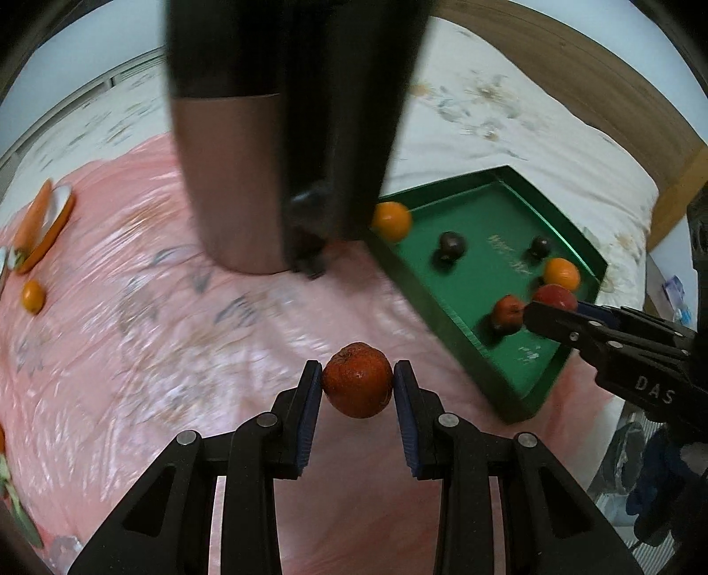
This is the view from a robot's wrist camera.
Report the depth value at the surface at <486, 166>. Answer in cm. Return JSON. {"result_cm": 36.0}
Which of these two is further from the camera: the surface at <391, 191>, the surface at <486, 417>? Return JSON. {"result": "surface at <391, 191>"}
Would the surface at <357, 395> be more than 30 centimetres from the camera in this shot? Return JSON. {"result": false}
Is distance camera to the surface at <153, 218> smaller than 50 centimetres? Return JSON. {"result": true}
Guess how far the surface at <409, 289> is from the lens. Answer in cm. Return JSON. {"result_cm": 20.8}
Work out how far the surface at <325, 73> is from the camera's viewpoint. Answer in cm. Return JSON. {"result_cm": 9.7}
